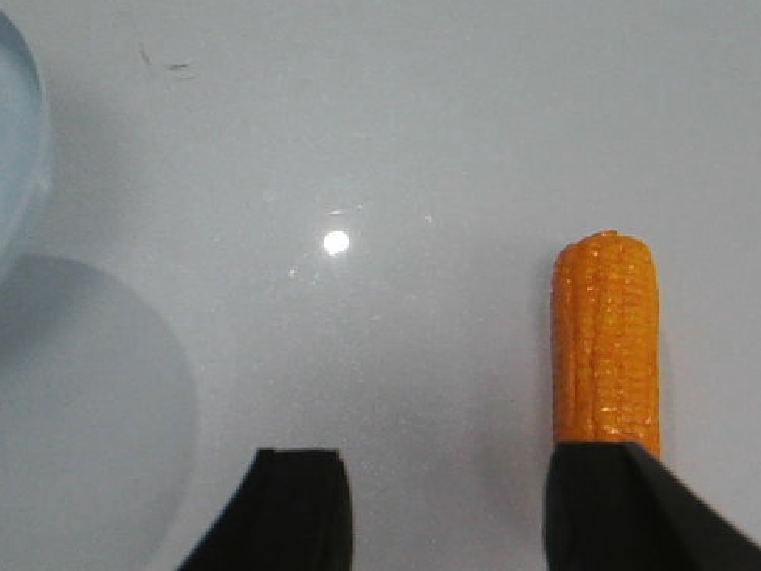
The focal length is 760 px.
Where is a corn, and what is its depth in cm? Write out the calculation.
Pixel: (603, 301)
Opposite edges: (554, 344), (656, 343)
Apparent span = √((656 - 554)² + (344 - 343)²) = 102 px
Physical span ≈ 4.0 cm
Distance from the camera = focal length × physical span / apparent span = 760 × 4.0 / 102 = 29.8 cm
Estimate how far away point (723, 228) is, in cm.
36.2
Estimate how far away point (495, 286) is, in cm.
35.5
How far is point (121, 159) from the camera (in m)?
0.398
